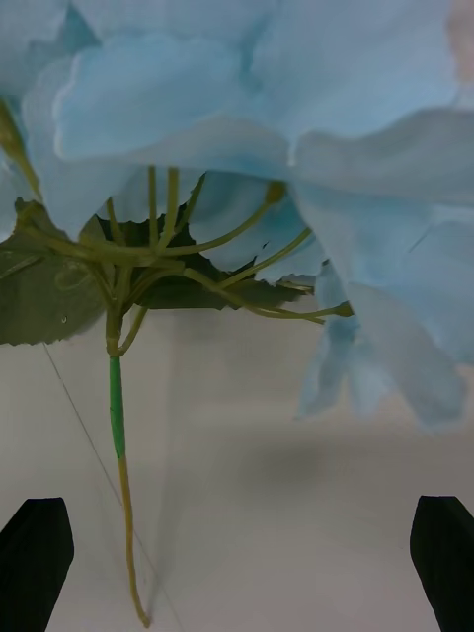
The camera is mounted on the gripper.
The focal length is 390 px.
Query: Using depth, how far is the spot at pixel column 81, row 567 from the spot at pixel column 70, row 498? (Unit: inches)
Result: 2.1 inches
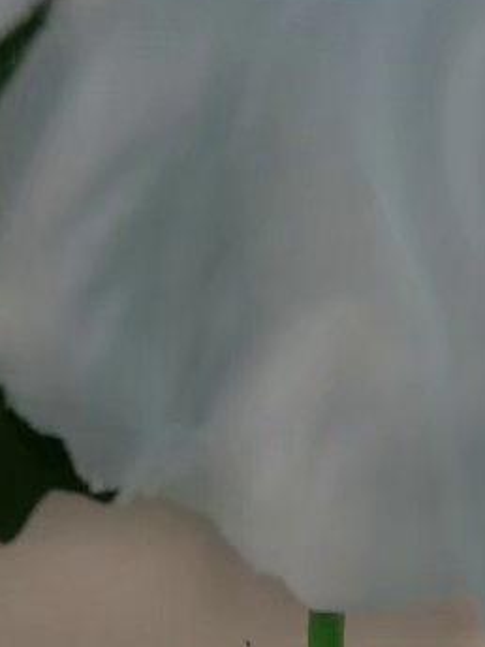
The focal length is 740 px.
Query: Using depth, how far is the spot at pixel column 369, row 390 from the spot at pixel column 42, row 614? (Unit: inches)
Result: 2.5 inches
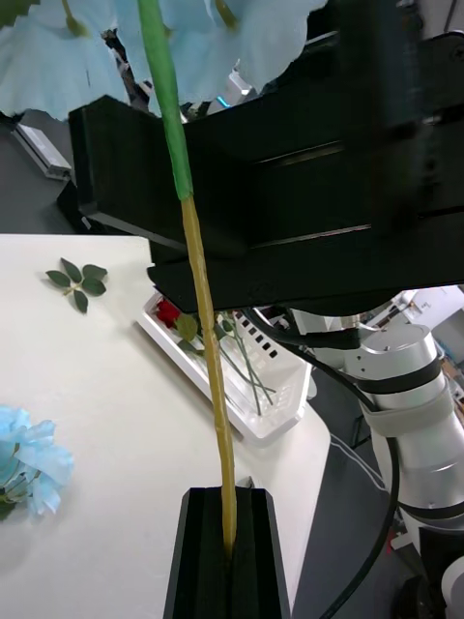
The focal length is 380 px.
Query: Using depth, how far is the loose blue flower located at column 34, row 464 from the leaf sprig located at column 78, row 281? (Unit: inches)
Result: 15.0 inches
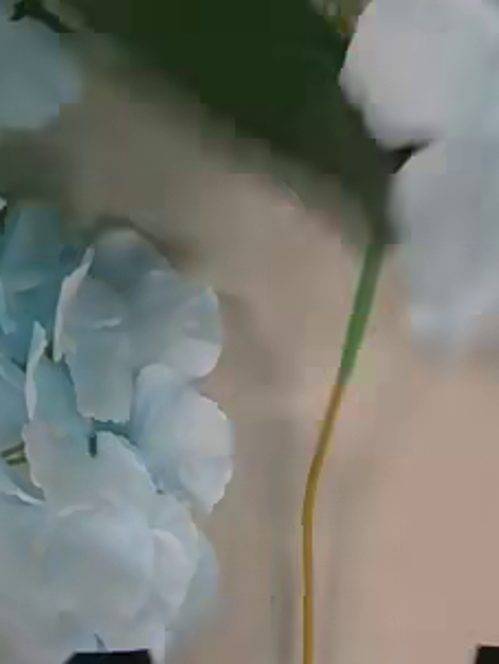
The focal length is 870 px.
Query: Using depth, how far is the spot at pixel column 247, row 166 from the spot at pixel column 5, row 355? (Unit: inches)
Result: 3.7 inches
